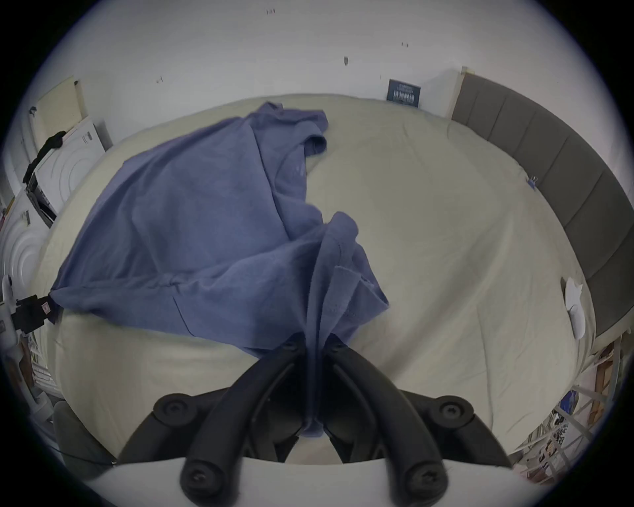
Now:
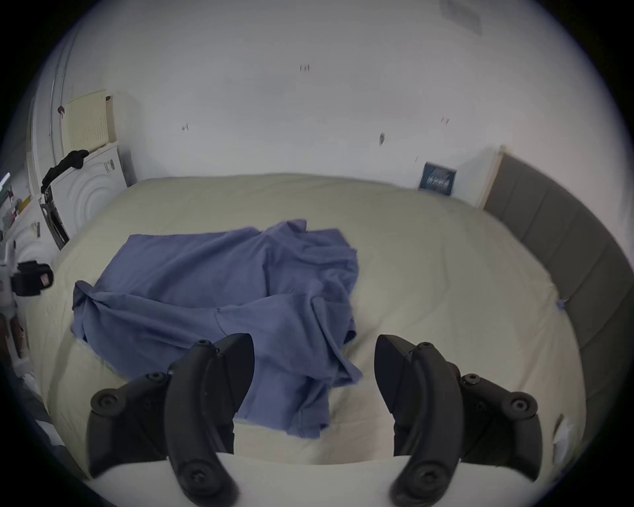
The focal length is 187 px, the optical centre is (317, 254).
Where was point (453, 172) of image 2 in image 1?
[417, 88]
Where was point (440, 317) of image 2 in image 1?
[402, 150]
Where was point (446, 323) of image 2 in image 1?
[408, 153]
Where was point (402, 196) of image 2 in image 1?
[367, 101]
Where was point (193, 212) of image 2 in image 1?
[181, 131]
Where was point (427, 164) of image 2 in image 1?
[391, 81]
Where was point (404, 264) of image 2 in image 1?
[366, 126]
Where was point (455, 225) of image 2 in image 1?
[417, 118]
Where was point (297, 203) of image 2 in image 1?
hidden
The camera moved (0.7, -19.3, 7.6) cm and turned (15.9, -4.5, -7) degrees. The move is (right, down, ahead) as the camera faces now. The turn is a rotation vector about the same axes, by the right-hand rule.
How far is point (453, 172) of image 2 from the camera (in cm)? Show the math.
Match in image 1: (417, 88)
Lens distortion: too large to triangulate
Depth: about 68.7 cm
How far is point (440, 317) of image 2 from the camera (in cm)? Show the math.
Match in image 1: (402, 150)
Lens distortion: too large to triangulate
Depth: about 25.2 cm
